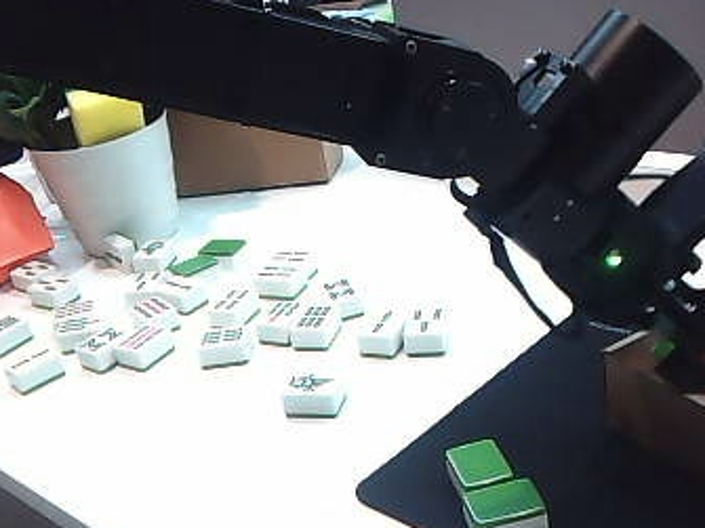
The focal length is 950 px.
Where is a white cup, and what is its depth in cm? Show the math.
Location: (110, 188)
Edges: (57, 204), (173, 172)
Span in pixels = sqrt((173 - 57)^2 + (204 - 172)^2) = 120 px
Real span: about 13.3 cm
Depth = focal length * real span / span in pixels = 950 * 13.3 / 120 = 105.3 cm
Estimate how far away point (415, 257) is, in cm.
94.7
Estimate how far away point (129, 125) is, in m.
1.02
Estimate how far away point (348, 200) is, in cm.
110.6
